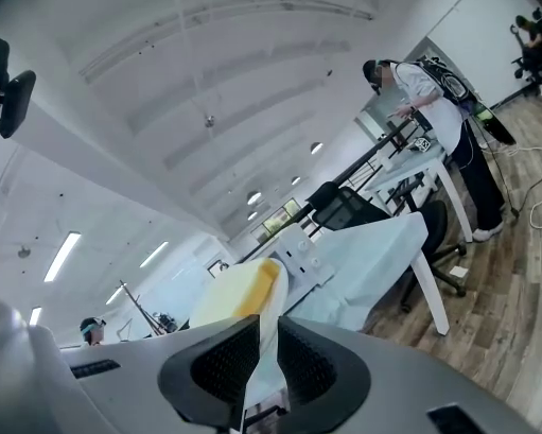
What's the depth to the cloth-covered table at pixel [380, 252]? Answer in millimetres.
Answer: 461 millimetres
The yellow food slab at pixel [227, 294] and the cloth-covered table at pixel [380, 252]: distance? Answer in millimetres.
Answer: 514 millimetres
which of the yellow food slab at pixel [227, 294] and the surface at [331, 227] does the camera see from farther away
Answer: the surface at [331, 227]
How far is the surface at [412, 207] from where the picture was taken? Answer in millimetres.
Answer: 1003 millimetres
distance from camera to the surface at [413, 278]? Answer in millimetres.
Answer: 837 millimetres
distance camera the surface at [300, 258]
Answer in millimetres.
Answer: 548 millimetres
